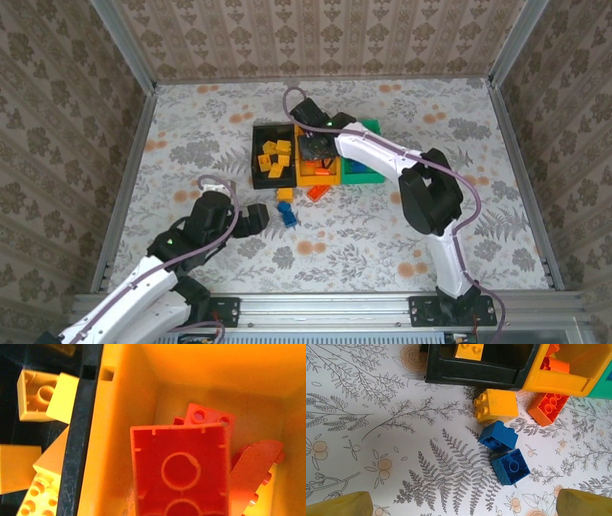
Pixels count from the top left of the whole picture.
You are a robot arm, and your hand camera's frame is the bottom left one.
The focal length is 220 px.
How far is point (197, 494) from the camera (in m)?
0.078
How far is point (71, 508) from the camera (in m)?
0.100
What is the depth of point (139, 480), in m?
0.076
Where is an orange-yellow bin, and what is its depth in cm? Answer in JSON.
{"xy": [109, 426], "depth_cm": 9.9}
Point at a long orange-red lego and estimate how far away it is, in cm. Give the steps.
Location: (180, 498)
Edge pixels: (135, 506), (228, 502)
Size in the image = sqrt((228 - 135)^2 + (506 - 502)^2) = 93 px
Physical size ≈ 3.2 cm
Distance = focal length * physical size / size in the image = 220 * 3.2 / 93 = 7.6 cm
